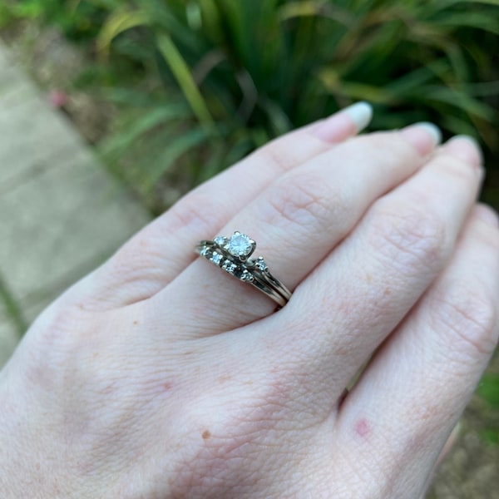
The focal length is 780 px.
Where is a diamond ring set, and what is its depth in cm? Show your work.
Pixel: (244, 264)
Edge pixels: (202, 240), (289, 298)
Size in the image = √((289 - 202)² + (298 - 240)²) = 105 px
Actual size ≈ 1.8 cm
Depth = focal length × actual size / size in the image = 780 × 1.8 / 105 = 13.4 cm
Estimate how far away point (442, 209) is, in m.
0.148
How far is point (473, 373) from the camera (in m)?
0.138
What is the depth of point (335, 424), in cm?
13.2
